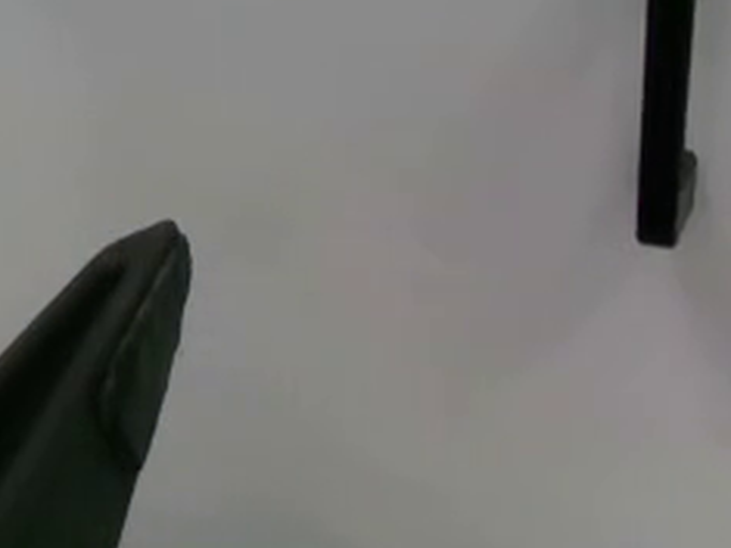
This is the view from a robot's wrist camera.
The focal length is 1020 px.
Who is nearer to the camera, the point at (76, 63) or the point at (1, 303)? Use a full sentence. Checking the point at (76, 63) against the point at (1, 303), the one with less depth is the point at (76, 63).
Measure the point at (265, 163) to the point at (76, 63), straight line. Use a full sentence. Measured point to point, the point at (265, 163) and the point at (76, 63) are 6.7 centimeters apart.
Give me the range from the camera to the point at (365, 63). Use a full sentence. The picture puts the point at (365, 63) at a depth of 28.9 centimeters.
how far away is the point at (645, 10) from the point at (334, 294)
Use a full sentence. distance from the point at (334, 294) to the point at (645, 10) is roughly 15.5 centimeters
Tell me the distance from the viewpoint to the point at (343, 222). Use a full sentence. The distance between the camera and the point at (343, 222) comes out to 33.3 centimeters.
Please tell me the depth of the point at (265, 163) as seen from the camera. Use a full sentence. The point at (265, 163) sits 33.0 centimeters from the camera.
How far away from the viewer does the point at (645, 10) sit? Use a full sentence. As far as I can tell, the point at (645, 10) is 24.4 centimeters from the camera.
Between the point at (343, 222) and the point at (365, 63), how far is it? Use a full sentence. Between the point at (365, 63) and the point at (343, 222), the distance is 6.1 centimeters.
